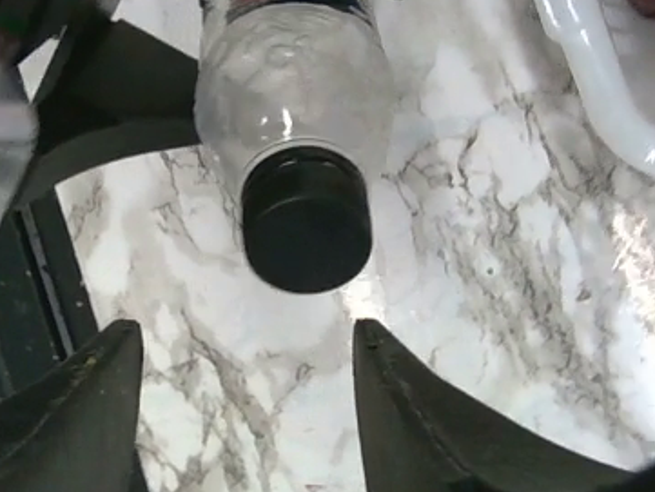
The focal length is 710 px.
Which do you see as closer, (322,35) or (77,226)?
(322,35)

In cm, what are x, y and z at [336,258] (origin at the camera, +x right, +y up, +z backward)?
(0.2, -0.3, -15.8)

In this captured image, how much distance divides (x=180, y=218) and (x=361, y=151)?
24.4cm

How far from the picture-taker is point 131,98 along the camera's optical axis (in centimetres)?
21.6

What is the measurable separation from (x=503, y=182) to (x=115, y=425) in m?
0.271

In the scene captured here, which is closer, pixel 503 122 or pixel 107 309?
pixel 503 122

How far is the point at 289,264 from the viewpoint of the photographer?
15.8cm

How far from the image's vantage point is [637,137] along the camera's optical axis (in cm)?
23.6

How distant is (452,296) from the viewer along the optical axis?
1.208ft

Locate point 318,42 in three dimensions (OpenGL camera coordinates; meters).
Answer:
(-0.003, 0.052, -0.182)

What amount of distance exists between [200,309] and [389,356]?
30.4 centimetres

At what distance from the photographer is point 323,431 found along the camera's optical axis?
1.315 feet

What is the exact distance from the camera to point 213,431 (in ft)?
1.380

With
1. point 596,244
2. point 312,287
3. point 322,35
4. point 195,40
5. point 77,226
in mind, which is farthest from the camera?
point 77,226

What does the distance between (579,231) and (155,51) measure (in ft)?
0.704

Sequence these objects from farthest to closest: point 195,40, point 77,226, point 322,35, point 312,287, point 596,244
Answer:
point 77,226 > point 195,40 > point 596,244 > point 322,35 > point 312,287

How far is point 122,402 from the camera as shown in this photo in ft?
0.403

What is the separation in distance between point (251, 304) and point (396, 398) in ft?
1.004

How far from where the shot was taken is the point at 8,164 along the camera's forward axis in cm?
12.1

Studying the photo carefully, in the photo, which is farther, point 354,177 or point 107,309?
point 107,309

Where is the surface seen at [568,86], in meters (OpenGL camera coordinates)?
(0.111, 0.074, -0.337)

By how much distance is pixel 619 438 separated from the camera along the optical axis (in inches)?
14.08

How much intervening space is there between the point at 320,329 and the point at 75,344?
0.563ft
